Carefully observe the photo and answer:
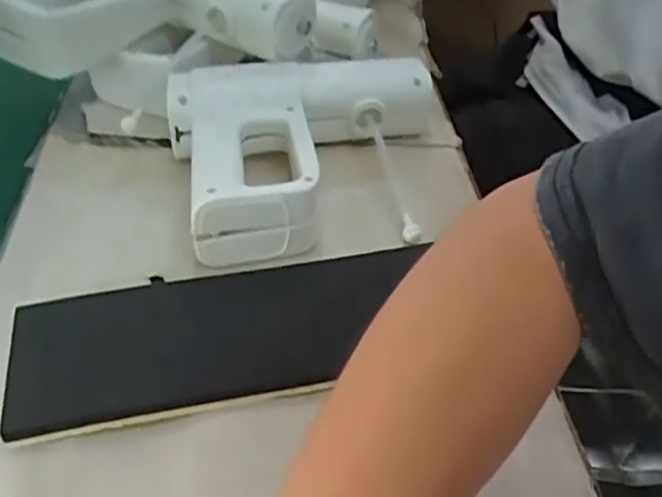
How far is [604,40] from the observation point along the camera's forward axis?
729mm

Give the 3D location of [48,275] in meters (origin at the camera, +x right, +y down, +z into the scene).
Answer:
(-0.181, 0.017, 0.421)

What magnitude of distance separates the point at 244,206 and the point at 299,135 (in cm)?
9.6

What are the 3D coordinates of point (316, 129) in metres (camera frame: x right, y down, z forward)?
(-0.011, -0.095, 0.522)

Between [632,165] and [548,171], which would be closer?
[632,165]

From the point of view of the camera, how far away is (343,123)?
0.514m

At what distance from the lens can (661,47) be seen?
0.783 meters

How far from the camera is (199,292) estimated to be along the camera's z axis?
41.3 centimetres

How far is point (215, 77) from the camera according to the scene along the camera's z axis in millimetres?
488

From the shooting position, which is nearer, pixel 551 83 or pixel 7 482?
pixel 7 482

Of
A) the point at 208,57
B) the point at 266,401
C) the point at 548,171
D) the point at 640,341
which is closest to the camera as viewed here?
the point at 640,341

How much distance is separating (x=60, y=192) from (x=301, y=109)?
183 millimetres

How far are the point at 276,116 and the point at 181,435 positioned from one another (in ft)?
0.810

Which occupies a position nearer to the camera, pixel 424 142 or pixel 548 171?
pixel 548 171

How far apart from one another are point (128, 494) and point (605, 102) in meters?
0.692

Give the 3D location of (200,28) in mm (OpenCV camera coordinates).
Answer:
(-108, -183, 547)

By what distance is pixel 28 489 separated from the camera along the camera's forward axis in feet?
1.029

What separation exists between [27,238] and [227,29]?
0.229m

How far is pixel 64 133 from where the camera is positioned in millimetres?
523

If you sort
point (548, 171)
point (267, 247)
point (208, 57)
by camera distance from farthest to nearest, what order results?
point (208, 57) > point (267, 247) > point (548, 171)

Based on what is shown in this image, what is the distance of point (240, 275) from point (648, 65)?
650 mm

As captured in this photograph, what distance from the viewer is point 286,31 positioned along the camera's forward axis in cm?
52.2

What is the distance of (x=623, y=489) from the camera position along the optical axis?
3.507 feet
